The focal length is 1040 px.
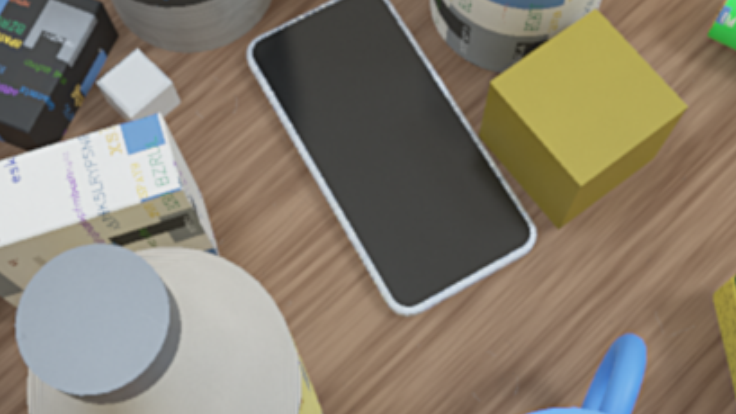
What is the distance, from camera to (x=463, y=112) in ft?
1.481

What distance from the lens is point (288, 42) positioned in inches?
17.91

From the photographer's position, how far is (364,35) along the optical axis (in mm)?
455

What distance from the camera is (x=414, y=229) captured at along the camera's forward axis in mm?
426

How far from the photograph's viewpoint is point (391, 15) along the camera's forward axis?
0.458 m

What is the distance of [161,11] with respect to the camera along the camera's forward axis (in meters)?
0.429

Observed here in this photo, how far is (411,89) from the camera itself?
446 millimetres

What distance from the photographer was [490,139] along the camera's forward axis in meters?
0.437
